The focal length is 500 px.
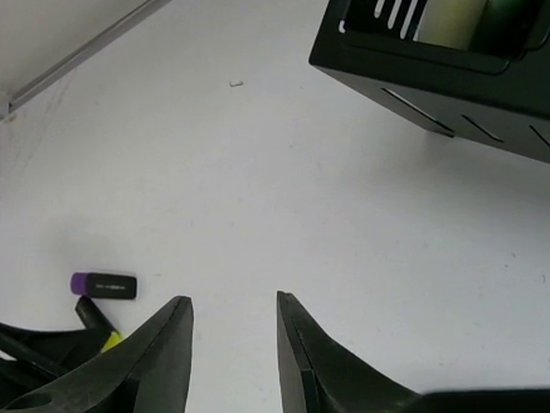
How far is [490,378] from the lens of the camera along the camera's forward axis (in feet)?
0.911

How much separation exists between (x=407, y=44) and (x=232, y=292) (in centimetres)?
27.0

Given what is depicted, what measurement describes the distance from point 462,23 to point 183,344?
177 millimetres

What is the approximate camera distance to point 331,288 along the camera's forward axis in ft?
1.147

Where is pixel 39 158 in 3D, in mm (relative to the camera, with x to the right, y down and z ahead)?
(-319, -66, 662)

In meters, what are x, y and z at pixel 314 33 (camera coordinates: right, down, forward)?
(0.029, -0.131, 0.387)

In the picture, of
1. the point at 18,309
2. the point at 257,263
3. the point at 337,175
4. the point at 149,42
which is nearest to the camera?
the point at 337,175

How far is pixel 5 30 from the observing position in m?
0.582

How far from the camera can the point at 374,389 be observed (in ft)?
0.250

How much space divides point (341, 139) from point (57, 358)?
12.44 inches

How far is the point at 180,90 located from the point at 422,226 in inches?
10.91

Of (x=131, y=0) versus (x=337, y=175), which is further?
(x=131, y=0)

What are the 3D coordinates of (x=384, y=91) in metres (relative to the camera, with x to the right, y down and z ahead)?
(0.046, -0.049, 0.218)

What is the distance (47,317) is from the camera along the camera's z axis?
0.605m

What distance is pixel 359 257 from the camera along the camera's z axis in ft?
1.112

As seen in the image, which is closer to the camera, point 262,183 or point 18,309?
point 262,183

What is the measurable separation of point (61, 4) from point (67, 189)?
20.9 cm

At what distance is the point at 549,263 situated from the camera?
26.7 centimetres

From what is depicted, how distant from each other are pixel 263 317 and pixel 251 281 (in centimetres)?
3.1

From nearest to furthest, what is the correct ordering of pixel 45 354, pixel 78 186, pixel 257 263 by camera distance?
pixel 257 263
pixel 45 354
pixel 78 186

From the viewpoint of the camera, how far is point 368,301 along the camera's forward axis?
1.086ft

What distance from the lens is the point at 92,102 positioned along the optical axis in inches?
23.17

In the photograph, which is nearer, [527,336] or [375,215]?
[527,336]
